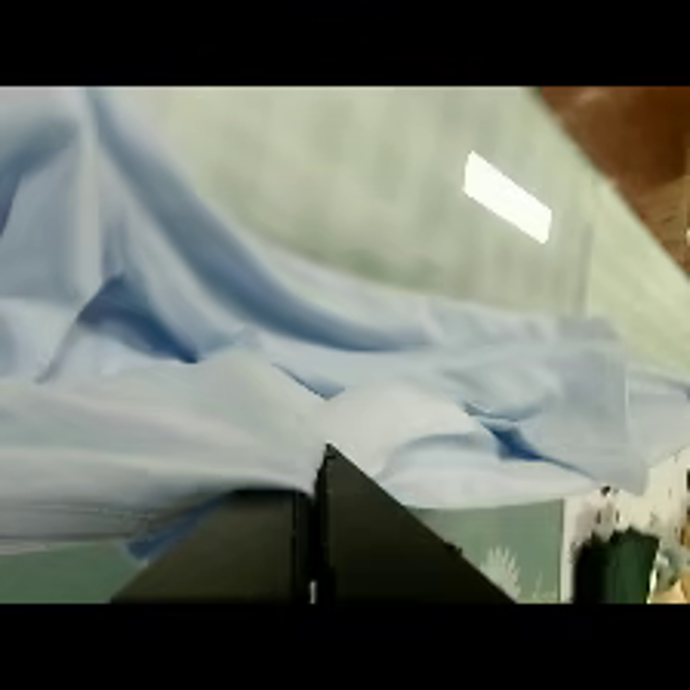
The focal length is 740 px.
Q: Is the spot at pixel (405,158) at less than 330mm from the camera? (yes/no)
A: no
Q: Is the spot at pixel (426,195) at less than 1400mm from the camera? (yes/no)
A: yes
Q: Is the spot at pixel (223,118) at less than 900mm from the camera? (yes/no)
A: yes
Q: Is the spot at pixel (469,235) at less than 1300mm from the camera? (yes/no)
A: yes
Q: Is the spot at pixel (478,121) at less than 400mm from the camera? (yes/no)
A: no
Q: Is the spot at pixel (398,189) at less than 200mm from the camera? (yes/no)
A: no
